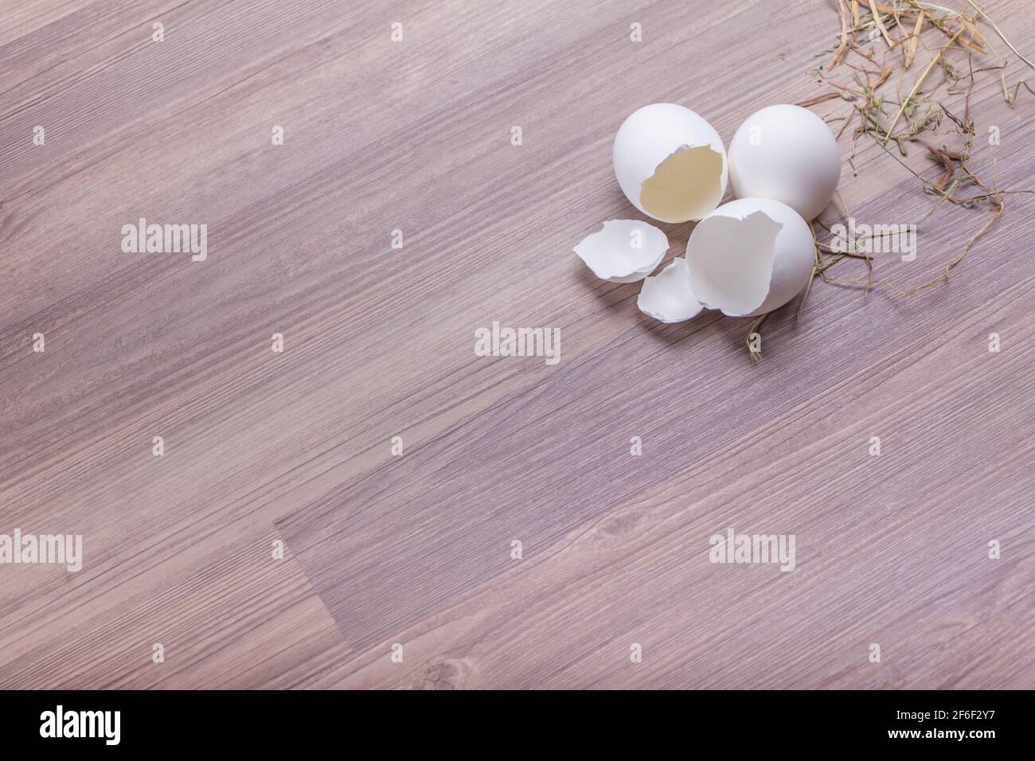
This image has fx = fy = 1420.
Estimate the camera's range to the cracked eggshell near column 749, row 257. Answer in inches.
21.0 inches or so.
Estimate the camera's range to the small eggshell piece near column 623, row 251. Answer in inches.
22.2 inches or so.
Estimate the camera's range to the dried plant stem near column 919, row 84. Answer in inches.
23.1 inches or so.
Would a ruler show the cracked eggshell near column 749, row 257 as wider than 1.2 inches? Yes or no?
Yes.
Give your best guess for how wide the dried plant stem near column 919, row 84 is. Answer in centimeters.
About 0.2 centimeters across.
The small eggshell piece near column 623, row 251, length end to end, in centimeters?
It's 3.6 centimeters long.
